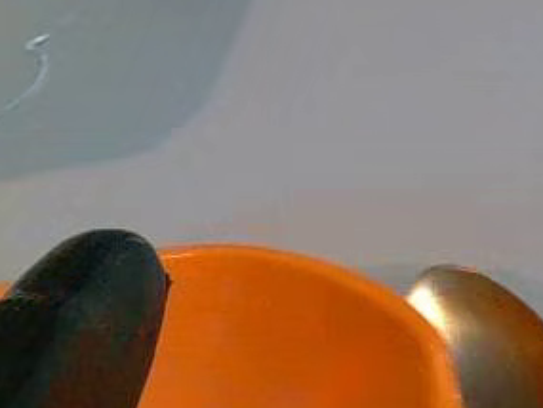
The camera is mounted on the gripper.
How far does the camera sit from the gold spoon near [507, 401]?
A: 105 mm
B: 62 mm
C: 304 mm
D: 179 mm
=> D
Which lies at the greater depth: point [33, 338] or point [326, 153]?
A: point [326, 153]
B: point [33, 338]
=> A
What distance separates point [517, 246] from the camera?
A: 337 mm
B: 549 mm
C: 207 mm
=> C
Distance from the gold spoon near [507, 401] to point [44, 164]?
A: 273 mm
B: 460 mm
=> A
Please compare point [391, 262] and point [44, 164] and say which is nearer to the camera.
A: point [391, 262]
B: point [44, 164]
=> A
From the camera's viewpoint, is point [378, 317] closer in than point [391, 195]?
A: No
B: Yes
=> B
